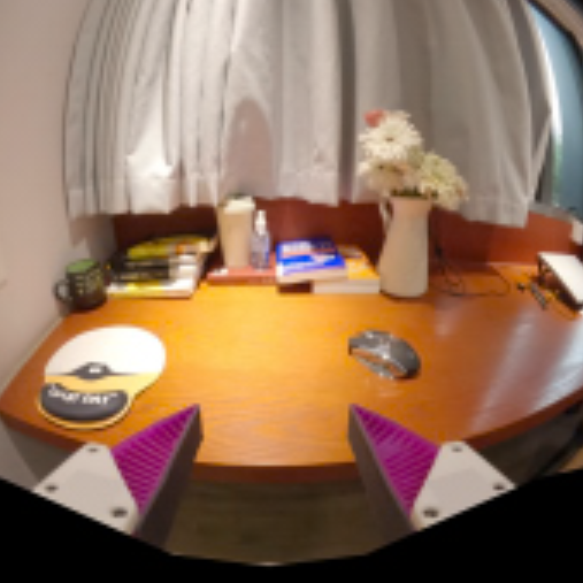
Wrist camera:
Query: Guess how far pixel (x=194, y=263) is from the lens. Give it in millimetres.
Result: 643 millimetres
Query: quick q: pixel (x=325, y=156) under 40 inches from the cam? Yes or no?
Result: Yes
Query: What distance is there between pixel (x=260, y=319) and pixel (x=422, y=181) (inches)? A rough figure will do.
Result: 16 inches
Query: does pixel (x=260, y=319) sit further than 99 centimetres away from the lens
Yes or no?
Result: No
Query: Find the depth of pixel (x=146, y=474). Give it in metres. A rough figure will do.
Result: 0.08 metres
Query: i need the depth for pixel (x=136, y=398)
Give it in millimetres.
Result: 364 millimetres
